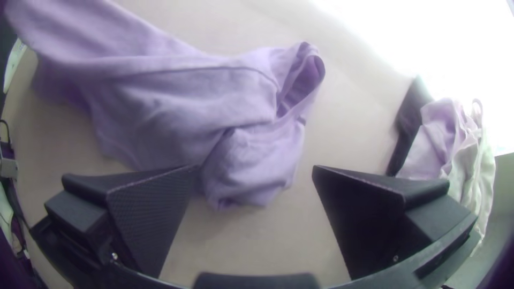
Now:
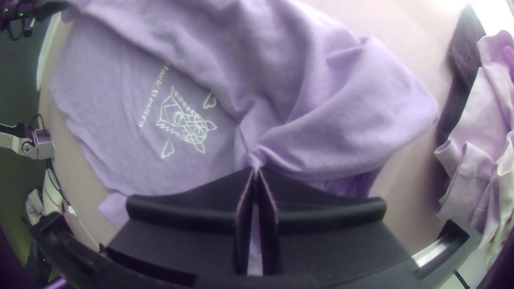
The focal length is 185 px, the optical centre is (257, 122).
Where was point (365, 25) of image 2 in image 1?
[341, 107]
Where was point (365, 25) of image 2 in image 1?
[341, 106]
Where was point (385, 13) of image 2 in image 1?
[354, 96]
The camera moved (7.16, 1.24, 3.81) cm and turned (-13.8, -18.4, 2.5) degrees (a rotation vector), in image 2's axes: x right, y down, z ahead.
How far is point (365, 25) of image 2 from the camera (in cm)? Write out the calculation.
Match in image 1: (341, 106)
Lens distortion: too large to triangulate
Estimated depth ≈ 12.4 cm
